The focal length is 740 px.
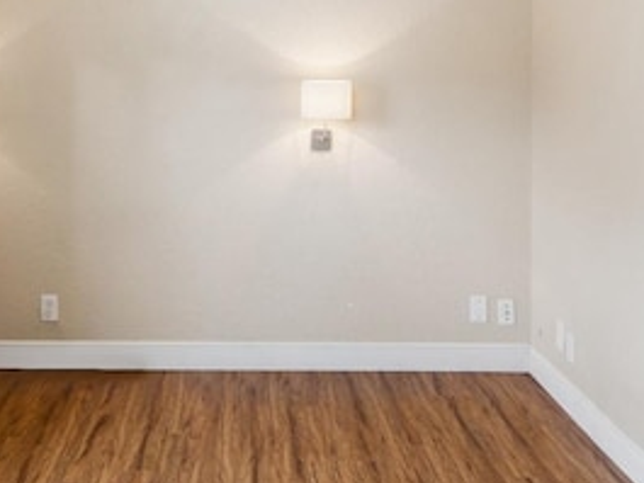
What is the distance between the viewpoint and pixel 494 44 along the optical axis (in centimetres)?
368

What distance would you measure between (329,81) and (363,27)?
0.34 m

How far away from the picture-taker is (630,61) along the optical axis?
284 centimetres

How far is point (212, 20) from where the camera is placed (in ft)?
11.5

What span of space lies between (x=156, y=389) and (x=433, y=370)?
1.36m

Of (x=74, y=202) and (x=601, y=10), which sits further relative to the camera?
(x=74, y=202)

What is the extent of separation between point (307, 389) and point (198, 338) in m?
0.59

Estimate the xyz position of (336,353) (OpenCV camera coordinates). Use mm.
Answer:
(47, 526, 3886)

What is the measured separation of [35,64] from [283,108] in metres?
1.25

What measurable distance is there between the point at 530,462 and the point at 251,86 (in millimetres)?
1976

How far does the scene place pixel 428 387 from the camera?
377 cm

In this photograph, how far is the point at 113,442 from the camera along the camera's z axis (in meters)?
3.08

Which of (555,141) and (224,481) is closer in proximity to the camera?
(224,481)

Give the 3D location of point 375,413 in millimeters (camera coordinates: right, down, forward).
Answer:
(205, 717, 3468)

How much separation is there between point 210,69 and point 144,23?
40 centimetres

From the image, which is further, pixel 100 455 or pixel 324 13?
pixel 324 13

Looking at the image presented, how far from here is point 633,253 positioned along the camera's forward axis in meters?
2.96

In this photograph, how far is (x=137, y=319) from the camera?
3748mm

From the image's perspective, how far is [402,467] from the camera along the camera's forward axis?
3.04 meters

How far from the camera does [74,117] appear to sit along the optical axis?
3512mm

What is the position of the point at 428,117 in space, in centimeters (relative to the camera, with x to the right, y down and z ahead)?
(51, -63, 371)
